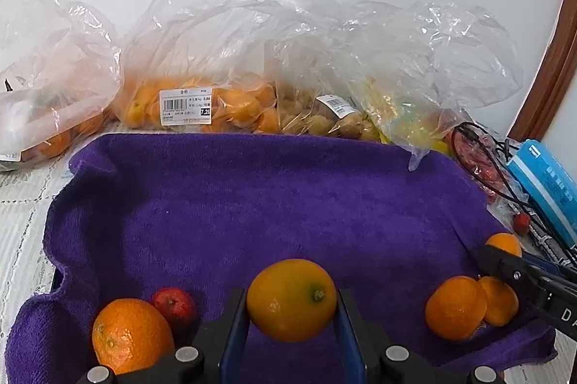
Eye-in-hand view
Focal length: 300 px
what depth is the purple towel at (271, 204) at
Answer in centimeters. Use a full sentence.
The camera sees the purple towel at (271, 204) at a depth of 23.0 centimeters.
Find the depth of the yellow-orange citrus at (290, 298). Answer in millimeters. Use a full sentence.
The yellow-orange citrus at (290, 298) has a depth from the camera of 100 millimeters.
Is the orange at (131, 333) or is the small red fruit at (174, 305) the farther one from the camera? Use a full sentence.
Of the two, the orange at (131, 333) and the small red fruit at (174, 305), the farther is the small red fruit.
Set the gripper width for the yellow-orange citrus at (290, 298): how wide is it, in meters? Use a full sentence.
A grasp on the yellow-orange citrus at (290, 298) requires a jaw opening of about 0.033 meters.
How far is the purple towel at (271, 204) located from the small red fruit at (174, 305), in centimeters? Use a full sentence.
The distance from the purple towel at (271, 204) to the small red fruit at (174, 305) is 11.5 centimeters.
